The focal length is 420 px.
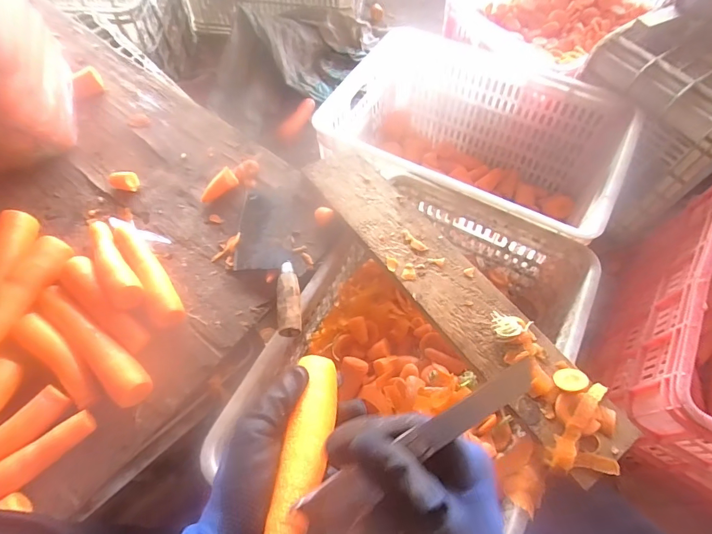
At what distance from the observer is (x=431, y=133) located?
1.033 m

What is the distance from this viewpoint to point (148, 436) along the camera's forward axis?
0.486 m

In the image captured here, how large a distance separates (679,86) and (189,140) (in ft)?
2.696

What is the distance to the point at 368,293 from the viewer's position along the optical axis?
0.691 m

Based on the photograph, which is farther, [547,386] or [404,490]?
[547,386]

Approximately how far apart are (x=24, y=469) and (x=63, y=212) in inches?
14.16

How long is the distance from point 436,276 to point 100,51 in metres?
0.758

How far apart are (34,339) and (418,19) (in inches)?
53.53

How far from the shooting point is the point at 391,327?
2.153 ft

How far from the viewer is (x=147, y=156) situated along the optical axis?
67.6cm

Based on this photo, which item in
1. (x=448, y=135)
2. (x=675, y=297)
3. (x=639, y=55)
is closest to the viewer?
(x=675, y=297)

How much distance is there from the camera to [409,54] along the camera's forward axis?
89.7 centimetres

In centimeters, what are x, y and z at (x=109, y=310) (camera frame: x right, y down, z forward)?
(-30.1, 5.3, 51.0)

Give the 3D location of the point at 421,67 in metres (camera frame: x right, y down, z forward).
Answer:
(0.144, -0.435, 0.910)

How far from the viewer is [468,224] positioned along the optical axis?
74.2 cm

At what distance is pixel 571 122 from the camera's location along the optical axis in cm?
83.1

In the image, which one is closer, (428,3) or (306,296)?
(306,296)

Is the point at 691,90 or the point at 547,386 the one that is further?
the point at 691,90

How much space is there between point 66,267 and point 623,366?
0.844 m

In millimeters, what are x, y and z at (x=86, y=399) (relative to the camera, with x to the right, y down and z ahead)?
(-310, 153, 480)

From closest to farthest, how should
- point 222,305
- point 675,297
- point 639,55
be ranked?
point 222,305 < point 675,297 < point 639,55

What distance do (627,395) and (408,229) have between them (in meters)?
0.405

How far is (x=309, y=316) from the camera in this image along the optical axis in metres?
0.616
